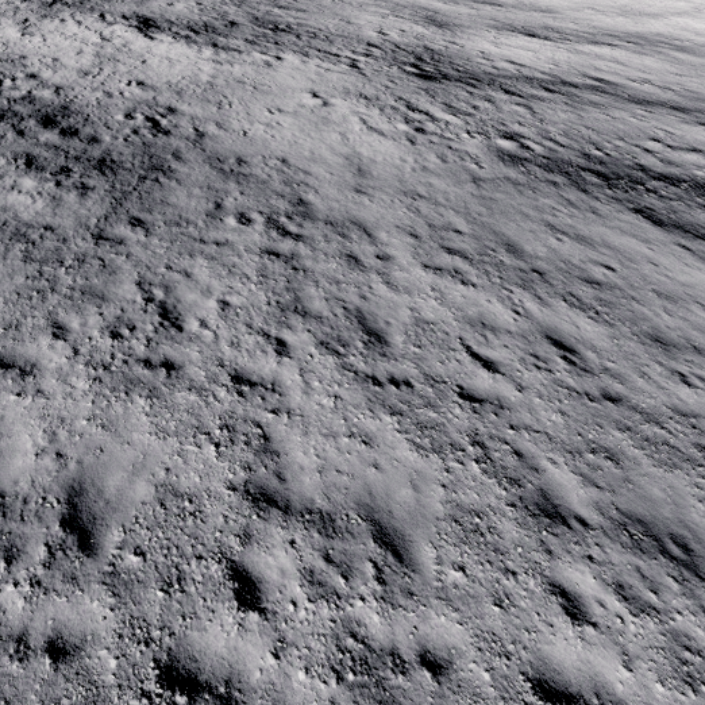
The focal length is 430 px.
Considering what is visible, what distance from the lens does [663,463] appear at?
7.65 m

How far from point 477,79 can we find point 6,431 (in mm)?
30527

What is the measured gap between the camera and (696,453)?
7.91 metres

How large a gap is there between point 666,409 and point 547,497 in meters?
3.55

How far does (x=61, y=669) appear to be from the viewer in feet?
15.4

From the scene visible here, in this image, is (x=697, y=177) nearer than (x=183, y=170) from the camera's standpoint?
No

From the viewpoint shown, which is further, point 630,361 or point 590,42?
point 590,42

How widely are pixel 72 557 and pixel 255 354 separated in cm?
404

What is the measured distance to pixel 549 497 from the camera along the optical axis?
6.92 meters

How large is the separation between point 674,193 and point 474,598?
17.6 metres

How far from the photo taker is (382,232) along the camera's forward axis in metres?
11.8

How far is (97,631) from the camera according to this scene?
4.96m

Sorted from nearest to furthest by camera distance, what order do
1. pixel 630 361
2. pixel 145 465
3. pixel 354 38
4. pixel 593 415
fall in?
pixel 145 465 → pixel 593 415 → pixel 630 361 → pixel 354 38

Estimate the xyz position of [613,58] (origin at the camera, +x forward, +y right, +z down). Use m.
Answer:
(35.84, 22.05, -24.93)

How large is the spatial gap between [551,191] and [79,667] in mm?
17141

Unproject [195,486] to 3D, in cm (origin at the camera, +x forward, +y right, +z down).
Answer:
(623, -226, 190)

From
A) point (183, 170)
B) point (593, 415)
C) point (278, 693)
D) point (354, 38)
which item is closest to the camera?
point (278, 693)

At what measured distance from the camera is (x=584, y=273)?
11633 mm

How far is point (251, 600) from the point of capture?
5397mm

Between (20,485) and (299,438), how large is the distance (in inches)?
153

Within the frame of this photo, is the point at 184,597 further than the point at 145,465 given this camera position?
No

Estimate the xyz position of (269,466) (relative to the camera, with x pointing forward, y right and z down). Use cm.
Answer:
(661, -127, 170)

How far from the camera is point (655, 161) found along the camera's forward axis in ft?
62.2
